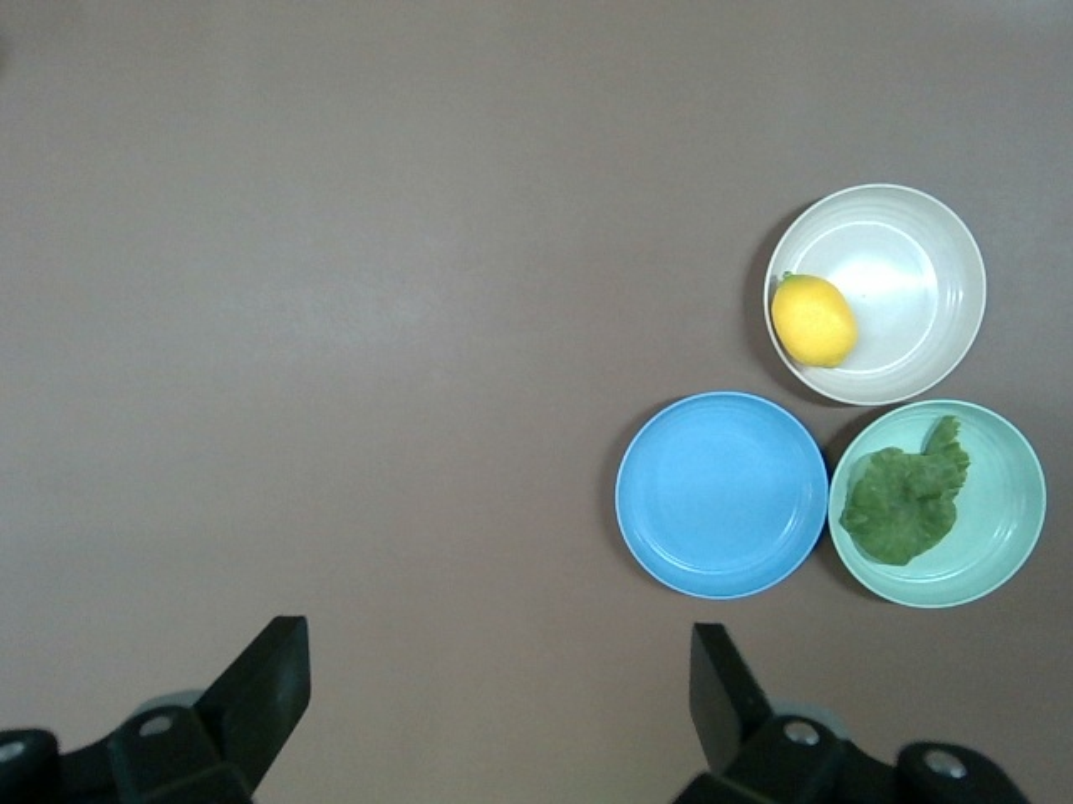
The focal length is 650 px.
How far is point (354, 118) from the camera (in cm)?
61.0
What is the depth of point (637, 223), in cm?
61.0
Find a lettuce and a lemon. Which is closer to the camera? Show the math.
Lettuce: at (906, 501), depth ≈ 60.6 cm
Lemon: at (815, 319), depth ≈ 54.7 cm
Depths: 54.7 < 60.6
Answer: lemon
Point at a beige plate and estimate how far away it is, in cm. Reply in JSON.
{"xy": [912, 252], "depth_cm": 59.6}
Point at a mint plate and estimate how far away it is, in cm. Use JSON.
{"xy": [1008, 536], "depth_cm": 60.9}
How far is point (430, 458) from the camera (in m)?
0.64
